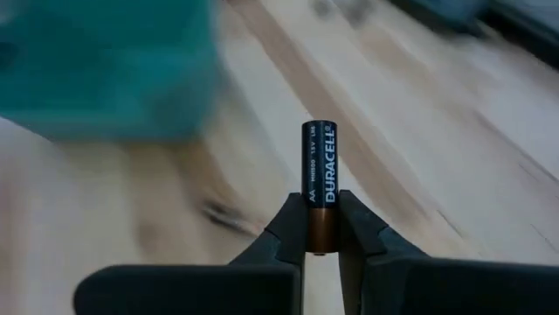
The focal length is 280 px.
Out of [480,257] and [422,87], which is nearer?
[480,257]

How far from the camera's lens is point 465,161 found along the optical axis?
0.735 feet

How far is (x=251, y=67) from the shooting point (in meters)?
0.309

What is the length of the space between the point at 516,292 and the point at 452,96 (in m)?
0.269

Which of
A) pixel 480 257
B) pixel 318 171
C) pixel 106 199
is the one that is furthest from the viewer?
pixel 106 199

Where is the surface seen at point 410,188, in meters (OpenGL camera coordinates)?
(0.098, -0.022, -0.217)

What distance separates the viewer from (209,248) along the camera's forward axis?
0.209 m

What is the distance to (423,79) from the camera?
0.274 meters

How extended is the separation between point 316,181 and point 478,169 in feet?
0.612

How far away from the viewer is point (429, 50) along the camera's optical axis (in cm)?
29.4

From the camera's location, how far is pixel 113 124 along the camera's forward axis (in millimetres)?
219

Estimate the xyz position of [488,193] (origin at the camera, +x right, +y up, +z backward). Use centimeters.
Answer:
(15.2, -2.5, -20.8)

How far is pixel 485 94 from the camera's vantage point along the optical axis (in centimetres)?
25.6

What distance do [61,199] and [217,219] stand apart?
14.5 cm

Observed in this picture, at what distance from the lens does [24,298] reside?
0.667ft

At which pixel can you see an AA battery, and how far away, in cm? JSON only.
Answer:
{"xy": [319, 171], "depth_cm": 9.8}

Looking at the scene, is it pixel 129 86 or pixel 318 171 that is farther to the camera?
pixel 129 86

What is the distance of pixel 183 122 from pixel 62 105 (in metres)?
0.165
